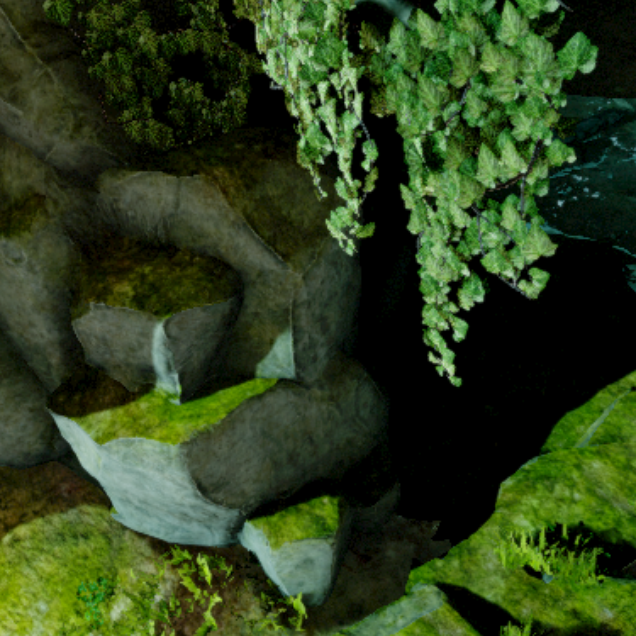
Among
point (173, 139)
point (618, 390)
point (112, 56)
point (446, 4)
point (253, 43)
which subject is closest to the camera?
point (446, 4)

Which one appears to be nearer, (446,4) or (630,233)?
(446,4)

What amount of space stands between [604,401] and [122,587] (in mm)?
7267

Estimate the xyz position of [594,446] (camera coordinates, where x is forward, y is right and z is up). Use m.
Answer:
(7.95, 3.59, -1.69)

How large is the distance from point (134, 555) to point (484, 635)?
160 inches

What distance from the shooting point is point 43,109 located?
15.8ft

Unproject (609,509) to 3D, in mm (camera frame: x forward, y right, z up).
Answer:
(7387, 3495, -2330)

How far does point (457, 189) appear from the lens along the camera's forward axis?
3288mm

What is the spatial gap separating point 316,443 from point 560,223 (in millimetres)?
7808

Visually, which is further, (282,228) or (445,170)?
(282,228)

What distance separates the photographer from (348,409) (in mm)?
6754

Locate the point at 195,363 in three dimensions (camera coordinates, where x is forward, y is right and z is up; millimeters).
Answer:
(5523, -1297, -466)

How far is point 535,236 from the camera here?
3.12 metres

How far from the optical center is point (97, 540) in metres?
6.71

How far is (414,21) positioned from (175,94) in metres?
3.07

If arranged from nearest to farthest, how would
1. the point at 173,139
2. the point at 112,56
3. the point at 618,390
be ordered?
the point at 112,56 < the point at 173,139 < the point at 618,390

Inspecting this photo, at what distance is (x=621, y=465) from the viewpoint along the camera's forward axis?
25.4 feet

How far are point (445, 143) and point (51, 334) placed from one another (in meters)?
4.54

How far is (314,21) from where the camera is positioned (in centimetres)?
320

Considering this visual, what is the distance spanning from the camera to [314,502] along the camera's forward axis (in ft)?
21.0

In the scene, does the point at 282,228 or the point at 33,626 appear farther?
the point at 33,626

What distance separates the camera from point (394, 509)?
7.64 meters

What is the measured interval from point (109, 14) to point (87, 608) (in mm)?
6762
